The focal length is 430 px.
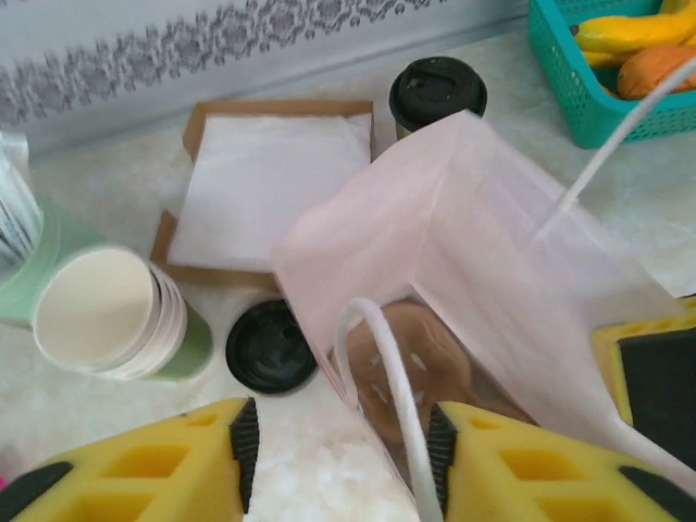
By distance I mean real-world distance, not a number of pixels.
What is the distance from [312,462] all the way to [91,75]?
511 millimetres

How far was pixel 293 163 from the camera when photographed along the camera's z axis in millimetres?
475

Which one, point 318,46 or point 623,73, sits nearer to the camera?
point 623,73

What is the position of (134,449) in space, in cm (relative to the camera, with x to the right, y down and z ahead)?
(-3.5, 3.1, 7.2)

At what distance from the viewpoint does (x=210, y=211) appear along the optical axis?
464 millimetres

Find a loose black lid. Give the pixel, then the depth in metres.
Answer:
[272,348], 0.412 metres

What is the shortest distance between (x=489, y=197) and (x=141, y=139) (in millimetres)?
502

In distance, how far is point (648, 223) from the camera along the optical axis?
1.442ft

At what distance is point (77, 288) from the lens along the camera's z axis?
32.4 centimetres

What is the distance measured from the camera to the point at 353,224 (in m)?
0.220

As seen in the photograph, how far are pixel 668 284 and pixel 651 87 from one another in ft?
0.641

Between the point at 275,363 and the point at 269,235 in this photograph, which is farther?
the point at 269,235

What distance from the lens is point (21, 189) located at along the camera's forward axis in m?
0.312

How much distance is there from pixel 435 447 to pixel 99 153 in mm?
605

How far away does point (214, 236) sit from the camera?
17.73 inches

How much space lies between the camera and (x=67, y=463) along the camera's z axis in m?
0.065

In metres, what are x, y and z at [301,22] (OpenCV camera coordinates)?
(-0.048, -0.300, 0.526)

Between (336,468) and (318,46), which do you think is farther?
(318,46)
